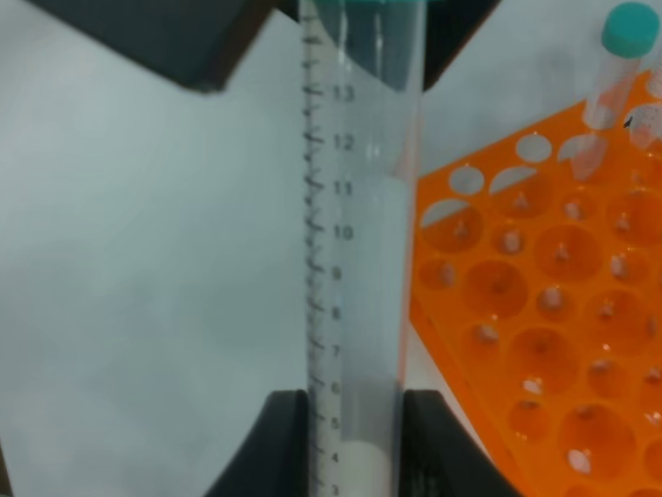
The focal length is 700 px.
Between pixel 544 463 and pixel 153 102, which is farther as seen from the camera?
pixel 153 102

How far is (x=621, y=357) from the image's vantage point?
0.297m

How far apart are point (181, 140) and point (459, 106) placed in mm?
166

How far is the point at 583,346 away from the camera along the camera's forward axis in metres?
0.305

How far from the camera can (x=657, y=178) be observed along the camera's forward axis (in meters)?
0.337

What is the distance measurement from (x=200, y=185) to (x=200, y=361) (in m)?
0.108

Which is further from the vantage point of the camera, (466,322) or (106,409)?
(106,409)

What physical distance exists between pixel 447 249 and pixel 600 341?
0.079m

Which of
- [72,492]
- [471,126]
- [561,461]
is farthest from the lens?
[471,126]

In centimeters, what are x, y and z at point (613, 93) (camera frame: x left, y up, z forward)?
(-12.4, 6.8, 31.5)

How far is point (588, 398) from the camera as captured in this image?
29.3cm

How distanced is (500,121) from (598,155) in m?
0.076

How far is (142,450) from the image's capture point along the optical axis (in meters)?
0.344

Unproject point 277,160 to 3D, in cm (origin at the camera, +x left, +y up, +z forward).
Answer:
(3.1, 5.2, 41.6)

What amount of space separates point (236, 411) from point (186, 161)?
15.6cm

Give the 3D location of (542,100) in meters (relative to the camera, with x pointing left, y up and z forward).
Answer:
(-0.120, 0.084, 0.406)

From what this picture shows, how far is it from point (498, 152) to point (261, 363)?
6.26 inches

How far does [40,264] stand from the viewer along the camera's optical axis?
399 millimetres

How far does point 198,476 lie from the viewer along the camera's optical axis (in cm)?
33.5

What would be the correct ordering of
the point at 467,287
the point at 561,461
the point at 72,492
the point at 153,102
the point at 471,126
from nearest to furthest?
the point at 72,492 → the point at 561,461 → the point at 467,287 → the point at 471,126 → the point at 153,102

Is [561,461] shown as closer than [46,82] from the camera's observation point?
Yes

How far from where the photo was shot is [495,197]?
351 millimetres

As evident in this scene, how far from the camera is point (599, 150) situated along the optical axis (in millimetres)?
339
